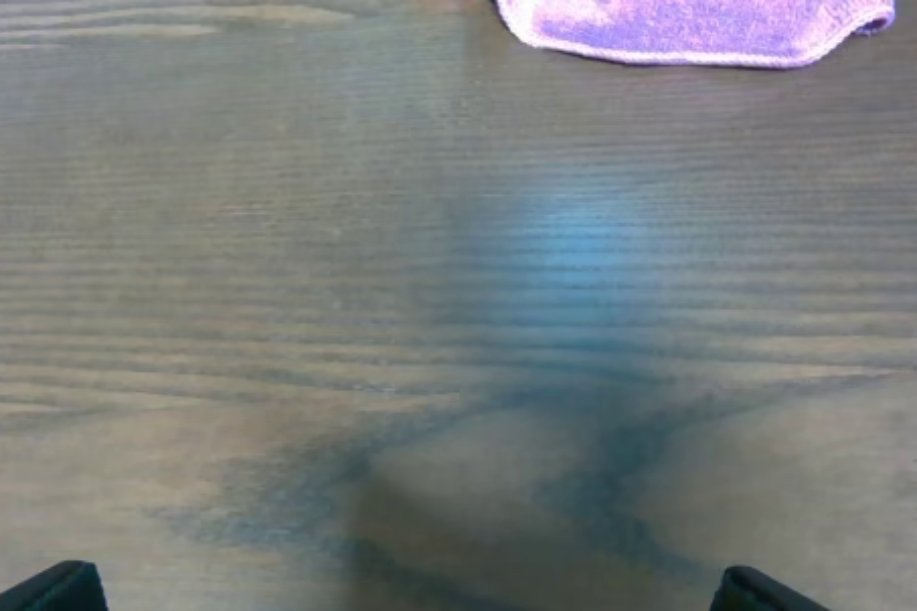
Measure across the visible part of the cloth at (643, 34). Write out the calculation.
Actual size ≈ 13.7 cm
Edges: (515, 34), (871, 34)
Apparent size = 871 − 515 = 356 px
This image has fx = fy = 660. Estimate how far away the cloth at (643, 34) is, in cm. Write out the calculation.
Depth = focal length × actual size / apparent size = 660 × 13.7 / 356 = 25.4 cm
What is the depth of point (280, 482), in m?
0.204
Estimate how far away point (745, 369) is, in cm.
20.3
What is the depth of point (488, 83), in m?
0.262
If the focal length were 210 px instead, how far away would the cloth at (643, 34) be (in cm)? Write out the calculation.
Depth = focal length × actual size / apparent size = 210 × 13.7 / 356 = 8.1 cm
